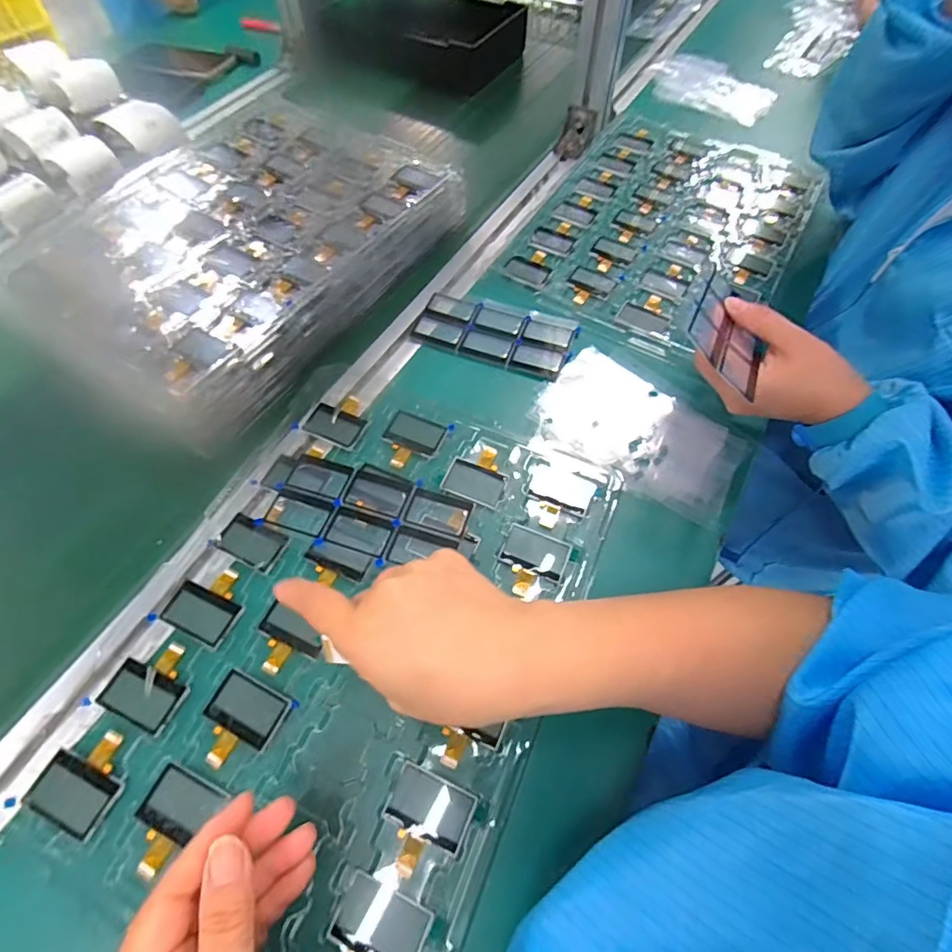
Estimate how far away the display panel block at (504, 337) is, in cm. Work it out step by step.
Endpoints: (422, 311), (569, 355)
Real size: about 14.2 cm
Size in the image = sqrt((569 - 422)^2 + (355 - 311)^2) = 153 px
Focal length: about 510 px
Distance = focal length * real size / size in the image = 510 * 14.2 / 153 = 47.3 cm
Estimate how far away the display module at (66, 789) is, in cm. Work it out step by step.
Endpoints: (41, 773), (103, 813)
Real size: about 4.2 cm
Size in the image = sqrt((103 - 41)^2 + (813 - 773)^2) = 74 px
Distance = focal length * real size / size in the image = 510 * 4.2 / 74 = 28.9 cm
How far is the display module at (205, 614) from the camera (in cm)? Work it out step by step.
Endpoints: (171, 597), (229, 628)
Real size: about 4.4 cm
Size in the image = sqrt((229 - 171)^2 + (628 - 597)^2) = 66 px
Distance = focal length * real size / size in the image = 510 * 4.4 / 66 = 34.0 cm
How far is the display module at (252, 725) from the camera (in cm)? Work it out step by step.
Endpoints: (266, 687), (213, 767)
Real size: about 5.8 cm
Size in the image = sqrt((266 - 213)^2 + (767 - 687)^2) = 96 px
Distance = focal length * real size / size in the image = 510 * 5.8 / 96 = 30.8 cm
